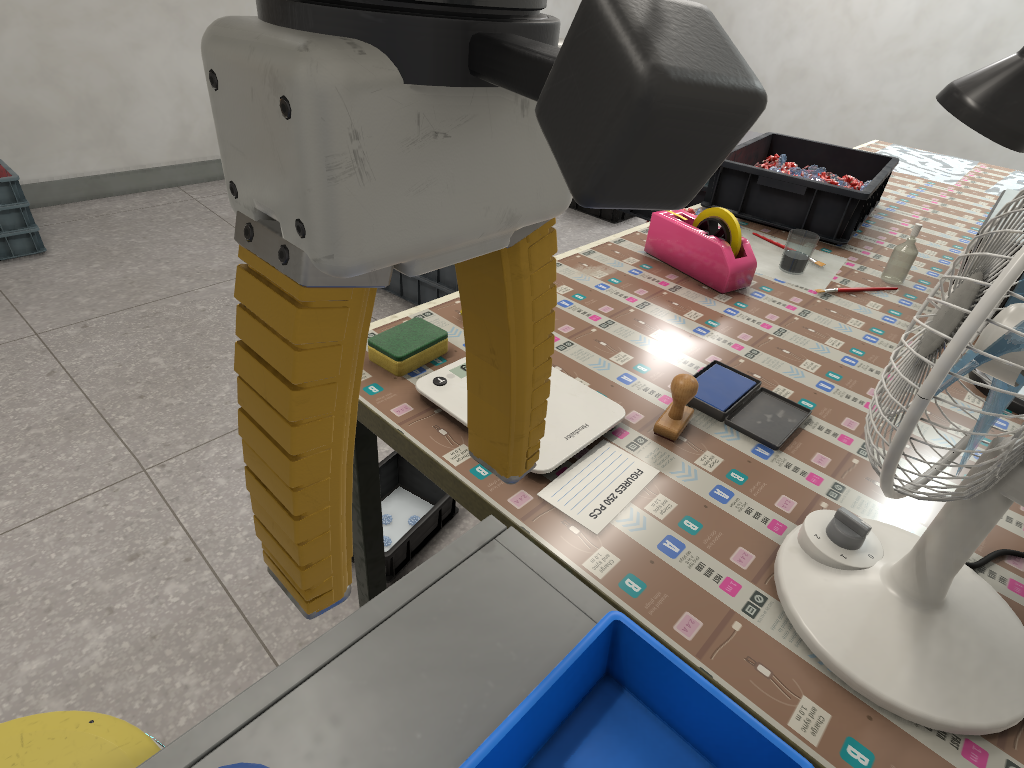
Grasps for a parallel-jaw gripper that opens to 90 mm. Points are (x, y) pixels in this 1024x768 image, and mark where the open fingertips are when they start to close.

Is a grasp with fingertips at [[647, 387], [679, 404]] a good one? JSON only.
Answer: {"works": false, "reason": "finger_hits_object"}

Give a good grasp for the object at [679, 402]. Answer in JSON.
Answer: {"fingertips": [[661, 389], [702, 405]]}

